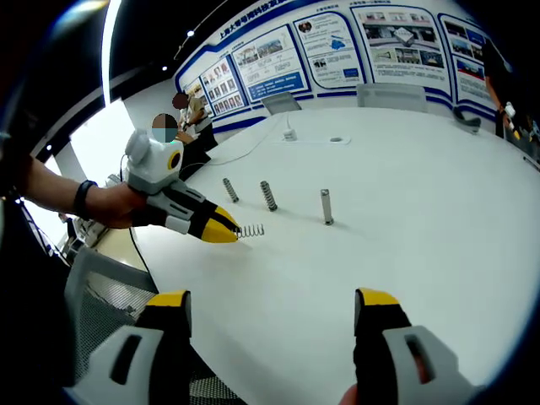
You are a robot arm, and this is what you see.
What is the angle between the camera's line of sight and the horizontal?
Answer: 34 deg
